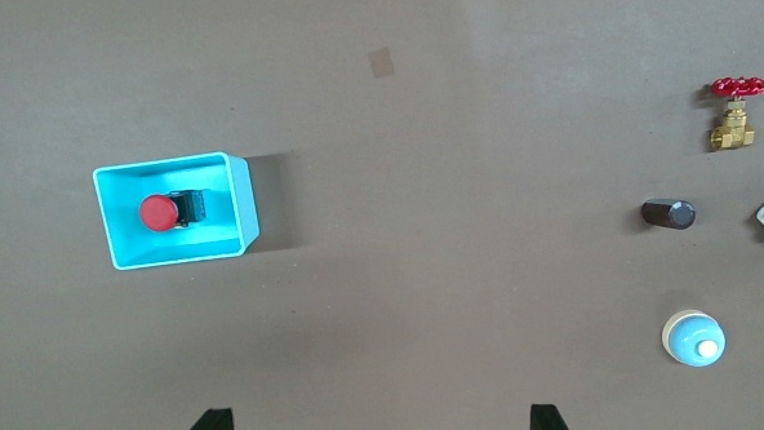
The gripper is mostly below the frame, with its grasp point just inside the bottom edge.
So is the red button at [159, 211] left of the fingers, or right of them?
left

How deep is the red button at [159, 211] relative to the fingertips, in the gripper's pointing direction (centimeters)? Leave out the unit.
35.0

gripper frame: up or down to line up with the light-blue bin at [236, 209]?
up

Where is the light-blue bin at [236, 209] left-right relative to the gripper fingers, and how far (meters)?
0.178 to the left

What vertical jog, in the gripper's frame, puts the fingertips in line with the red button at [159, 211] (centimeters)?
5.0 up

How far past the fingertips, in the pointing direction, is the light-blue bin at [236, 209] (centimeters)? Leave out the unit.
36.0

